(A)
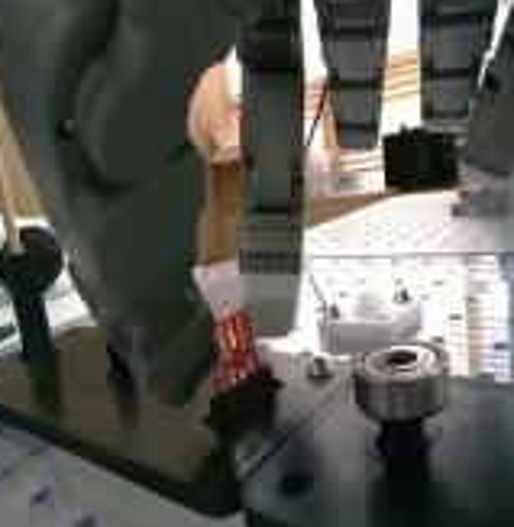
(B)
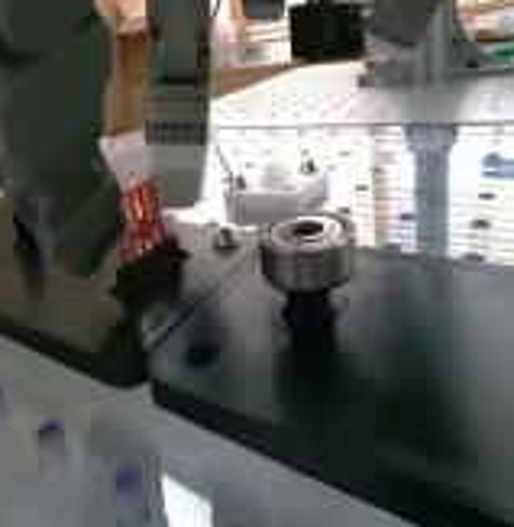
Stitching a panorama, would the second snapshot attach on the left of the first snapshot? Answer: No
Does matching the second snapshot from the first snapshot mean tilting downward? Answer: Yes
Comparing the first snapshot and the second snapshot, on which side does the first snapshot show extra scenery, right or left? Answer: Left
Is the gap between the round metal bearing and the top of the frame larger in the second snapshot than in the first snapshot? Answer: No
